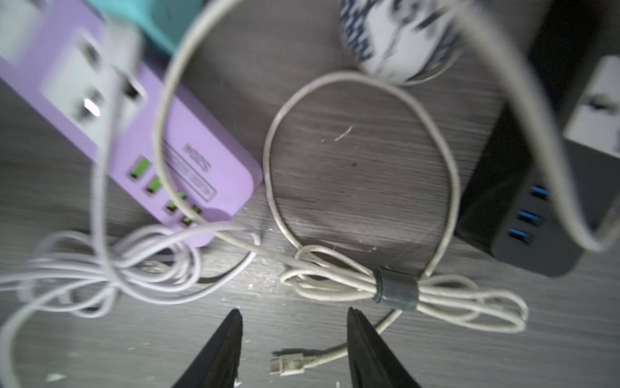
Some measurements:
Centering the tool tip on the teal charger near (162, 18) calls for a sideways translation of 5.6 centimetres left.
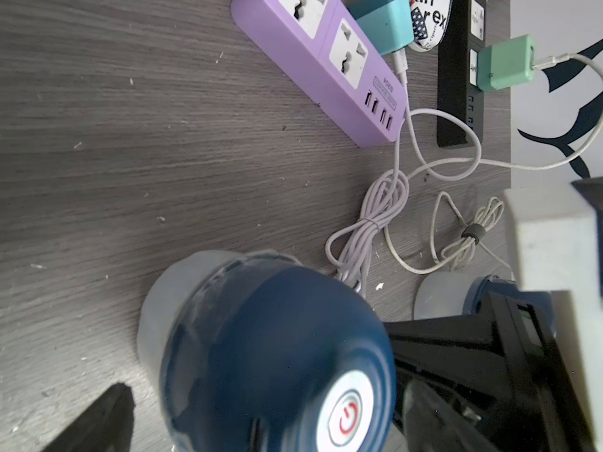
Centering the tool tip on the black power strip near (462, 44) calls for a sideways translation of 21.9 centimetres right.
